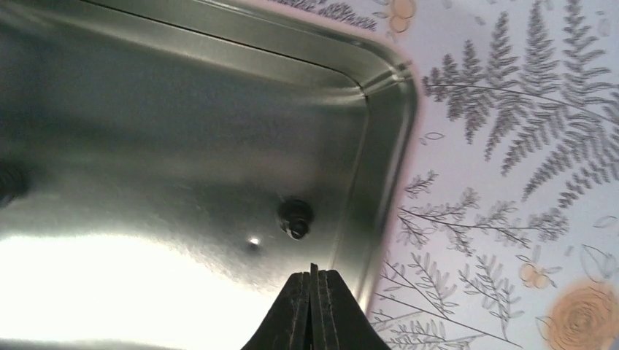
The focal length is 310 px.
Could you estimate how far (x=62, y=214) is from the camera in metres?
0.134

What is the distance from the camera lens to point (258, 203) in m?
0.143

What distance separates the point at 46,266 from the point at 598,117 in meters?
0.273

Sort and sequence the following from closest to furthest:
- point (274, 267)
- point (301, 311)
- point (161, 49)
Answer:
point (301, 311) < point (161, 49) < point (274, 267)

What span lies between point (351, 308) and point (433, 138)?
4.20 inches

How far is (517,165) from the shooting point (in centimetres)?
15.6

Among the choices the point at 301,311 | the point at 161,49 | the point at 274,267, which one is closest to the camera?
the point at 301,311

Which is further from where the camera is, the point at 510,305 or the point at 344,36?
the point at 510,305

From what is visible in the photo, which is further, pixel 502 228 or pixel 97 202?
pixel 502 228

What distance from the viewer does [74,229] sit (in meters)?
0.136

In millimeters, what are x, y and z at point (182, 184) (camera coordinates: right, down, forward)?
(-56, 3, 138)

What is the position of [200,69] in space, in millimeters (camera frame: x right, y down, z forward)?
(-47, -46, 131)

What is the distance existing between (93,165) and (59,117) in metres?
0.023

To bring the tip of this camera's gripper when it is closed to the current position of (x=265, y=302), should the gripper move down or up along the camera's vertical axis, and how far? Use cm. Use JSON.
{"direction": "down", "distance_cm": 2.6}

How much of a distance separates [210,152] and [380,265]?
97mm

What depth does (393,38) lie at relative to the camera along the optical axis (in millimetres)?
141

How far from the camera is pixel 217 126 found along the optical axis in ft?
0.445

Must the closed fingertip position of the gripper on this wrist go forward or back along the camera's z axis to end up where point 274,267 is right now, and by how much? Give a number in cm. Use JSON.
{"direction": "forward", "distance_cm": 5.3}

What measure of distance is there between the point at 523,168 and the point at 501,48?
6.0cm

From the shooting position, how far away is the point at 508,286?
165mm

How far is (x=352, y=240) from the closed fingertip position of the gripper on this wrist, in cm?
5.9

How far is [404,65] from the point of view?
14.3 centimetres

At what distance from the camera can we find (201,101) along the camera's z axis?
0.133m

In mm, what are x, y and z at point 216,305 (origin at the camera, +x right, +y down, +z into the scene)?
(-45, 61, 148)

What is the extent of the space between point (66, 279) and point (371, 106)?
15.7cm

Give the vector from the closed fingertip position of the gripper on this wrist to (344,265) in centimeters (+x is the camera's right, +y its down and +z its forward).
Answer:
(1.5, 0.9, 5.8)
